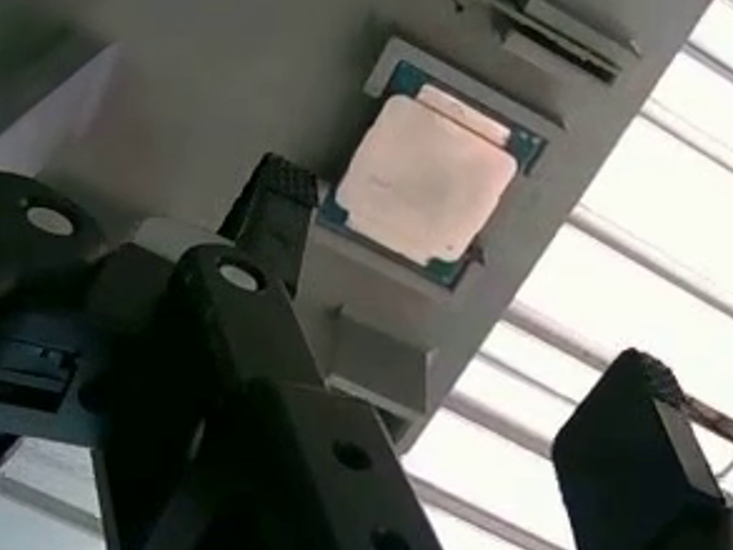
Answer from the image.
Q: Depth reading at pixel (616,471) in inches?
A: 5.5 inches.
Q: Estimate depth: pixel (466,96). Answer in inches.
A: 11.1 inches.
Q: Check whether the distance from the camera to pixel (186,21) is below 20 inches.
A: Yes.
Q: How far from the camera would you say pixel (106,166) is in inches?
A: 12.1 inches.
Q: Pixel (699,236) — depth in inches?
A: 12.4 inches.
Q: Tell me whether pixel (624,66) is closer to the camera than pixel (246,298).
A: No.
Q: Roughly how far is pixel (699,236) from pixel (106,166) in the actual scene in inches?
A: 7.4 inches.
